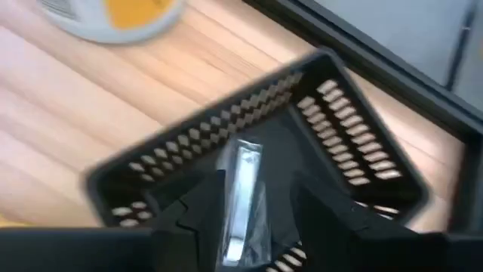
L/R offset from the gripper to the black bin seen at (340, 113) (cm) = right 5.8
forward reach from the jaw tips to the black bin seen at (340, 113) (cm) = 6.6
